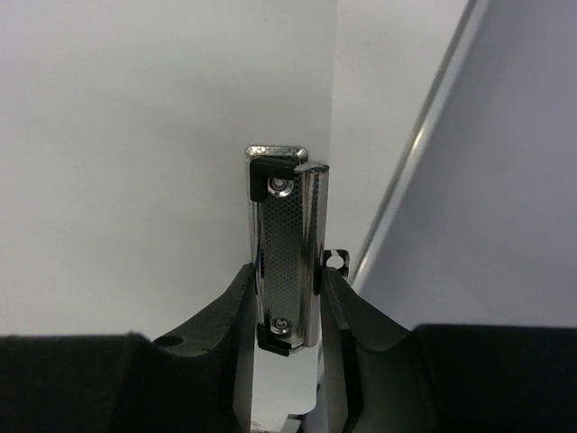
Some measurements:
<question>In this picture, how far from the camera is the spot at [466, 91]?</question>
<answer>29.8 centimetres.</answer>
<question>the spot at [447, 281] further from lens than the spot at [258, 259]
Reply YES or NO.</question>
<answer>YES.</answer>
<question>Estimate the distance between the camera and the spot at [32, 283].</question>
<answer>26.6 centimetres.</answer>
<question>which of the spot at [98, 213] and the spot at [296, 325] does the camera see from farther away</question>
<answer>The spot at [98, 213].</answer>
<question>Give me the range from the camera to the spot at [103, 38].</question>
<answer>22.9 centimetres.</answer>
